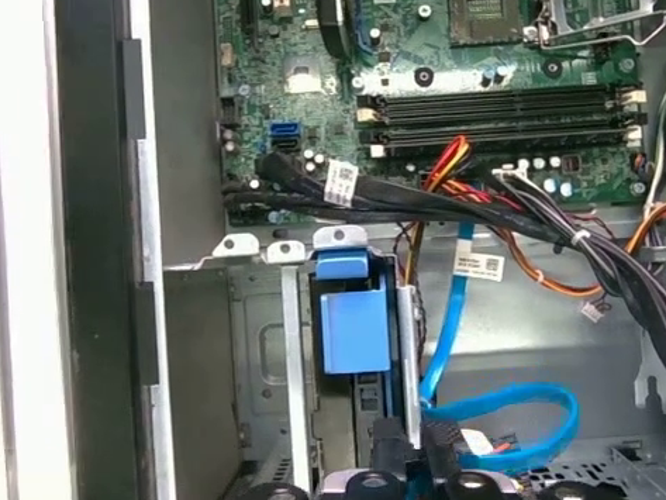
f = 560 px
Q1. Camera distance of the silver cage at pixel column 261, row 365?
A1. 344 millimeters.

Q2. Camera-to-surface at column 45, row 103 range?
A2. 364 millimeters.

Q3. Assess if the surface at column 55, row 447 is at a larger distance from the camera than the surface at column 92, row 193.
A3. Yes.

